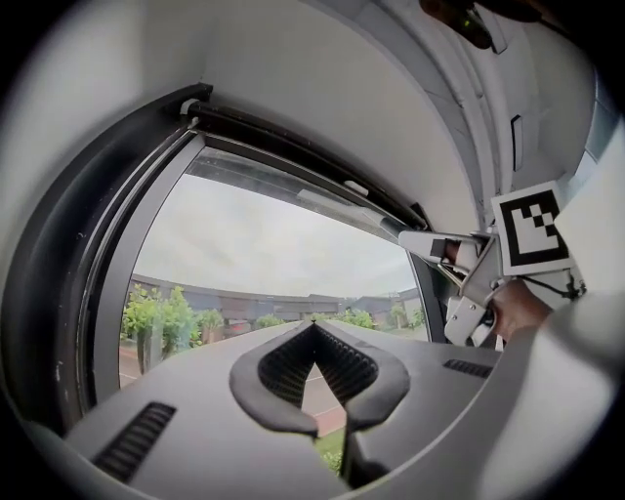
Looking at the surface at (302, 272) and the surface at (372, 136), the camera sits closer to the surface at (302, 272).
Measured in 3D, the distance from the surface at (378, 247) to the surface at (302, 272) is 294 mm.
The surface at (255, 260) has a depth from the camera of 263 mm.
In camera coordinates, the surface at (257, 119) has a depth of 216 mm.
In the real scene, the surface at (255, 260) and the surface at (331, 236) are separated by 199 mm, point to point.
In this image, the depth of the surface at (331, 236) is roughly 377 mm.
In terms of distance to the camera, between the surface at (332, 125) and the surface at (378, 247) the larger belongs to the surface at (378, 247).
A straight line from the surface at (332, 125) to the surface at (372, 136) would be 123 mm long.
